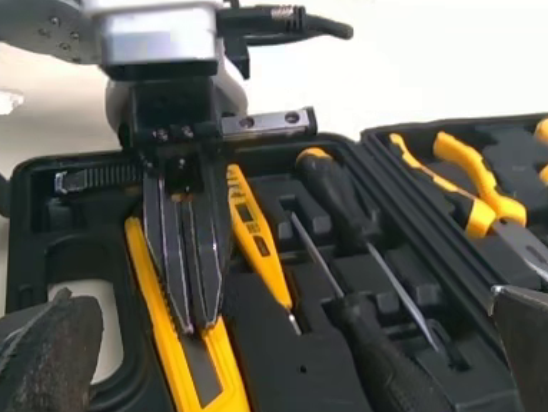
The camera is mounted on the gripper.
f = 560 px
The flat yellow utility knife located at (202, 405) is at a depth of 0.192 meters.
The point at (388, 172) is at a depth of 0.309 meters.
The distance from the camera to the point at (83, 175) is 0.288 meters.
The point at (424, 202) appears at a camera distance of 0.286 meters.
